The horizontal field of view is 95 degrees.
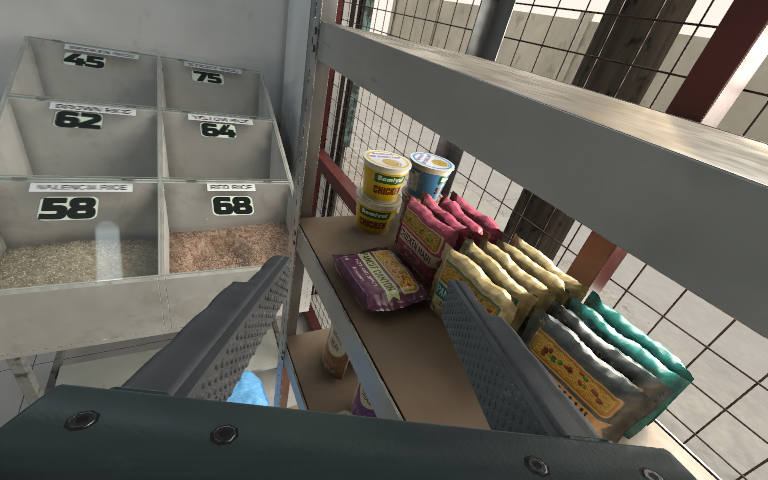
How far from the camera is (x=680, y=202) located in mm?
144

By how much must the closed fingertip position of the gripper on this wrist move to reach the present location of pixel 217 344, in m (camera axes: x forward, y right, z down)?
(-0.098, -0.042, 0.004)

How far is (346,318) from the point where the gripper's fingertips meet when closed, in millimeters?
272

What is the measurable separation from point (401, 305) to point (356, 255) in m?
0.108

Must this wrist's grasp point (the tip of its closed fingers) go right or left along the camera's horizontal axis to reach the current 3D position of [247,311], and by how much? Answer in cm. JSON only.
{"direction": "left", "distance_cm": 4.1}

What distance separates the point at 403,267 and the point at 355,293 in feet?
0.297

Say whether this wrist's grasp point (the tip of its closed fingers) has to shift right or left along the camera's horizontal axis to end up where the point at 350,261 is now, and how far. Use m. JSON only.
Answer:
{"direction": "left", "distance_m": 0.040}

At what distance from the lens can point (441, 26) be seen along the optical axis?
37.792 feet

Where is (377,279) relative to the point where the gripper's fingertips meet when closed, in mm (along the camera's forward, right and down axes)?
(296, 0, 28)

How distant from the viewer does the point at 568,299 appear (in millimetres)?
484

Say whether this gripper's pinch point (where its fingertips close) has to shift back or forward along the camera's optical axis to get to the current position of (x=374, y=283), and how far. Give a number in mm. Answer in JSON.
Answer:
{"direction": "forward", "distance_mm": 287}

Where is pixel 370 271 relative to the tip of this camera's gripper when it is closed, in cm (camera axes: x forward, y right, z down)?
(30.8, -1.0, 1.8)

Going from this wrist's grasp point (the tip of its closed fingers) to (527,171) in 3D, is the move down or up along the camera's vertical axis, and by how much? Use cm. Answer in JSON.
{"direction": "up", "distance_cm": 6.7}

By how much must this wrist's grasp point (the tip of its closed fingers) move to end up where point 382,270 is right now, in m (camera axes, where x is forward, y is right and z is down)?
(0.317, 0.007, 0.017)

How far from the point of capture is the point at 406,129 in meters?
5.739

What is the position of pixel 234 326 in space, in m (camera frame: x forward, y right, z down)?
(0.120, -0.050, 0.029)

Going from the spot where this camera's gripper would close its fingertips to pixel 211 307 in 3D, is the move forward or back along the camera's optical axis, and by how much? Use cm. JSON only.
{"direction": "back", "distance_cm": 7.7}

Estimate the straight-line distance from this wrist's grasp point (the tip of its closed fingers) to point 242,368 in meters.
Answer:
0.089

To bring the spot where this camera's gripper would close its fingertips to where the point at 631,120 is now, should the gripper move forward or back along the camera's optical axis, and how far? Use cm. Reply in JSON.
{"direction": "forward", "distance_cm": 2.5}

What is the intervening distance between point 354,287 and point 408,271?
9.1cm
